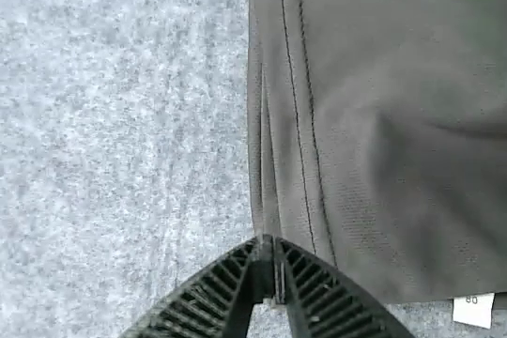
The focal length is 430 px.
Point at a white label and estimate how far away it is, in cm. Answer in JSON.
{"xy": [472, 311], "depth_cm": 17.1}
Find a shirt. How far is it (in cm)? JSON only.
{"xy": [422, 127], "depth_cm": 15.4}
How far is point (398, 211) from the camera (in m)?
0.16
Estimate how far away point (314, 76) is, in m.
0.16
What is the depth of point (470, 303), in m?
0.17
